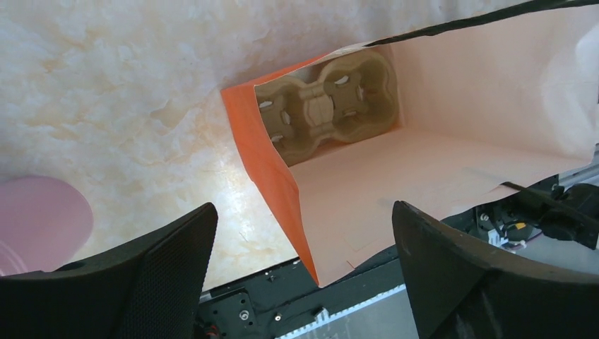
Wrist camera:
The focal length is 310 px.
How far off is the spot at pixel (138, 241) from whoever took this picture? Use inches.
about 3.8 in
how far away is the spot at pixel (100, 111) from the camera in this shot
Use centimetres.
about 34.2 cm
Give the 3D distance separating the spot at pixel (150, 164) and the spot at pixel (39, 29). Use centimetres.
about 17.2 cm
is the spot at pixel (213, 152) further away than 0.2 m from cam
yes
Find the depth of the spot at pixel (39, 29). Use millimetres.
about 310 mm
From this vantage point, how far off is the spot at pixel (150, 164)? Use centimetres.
about 36.9 cm
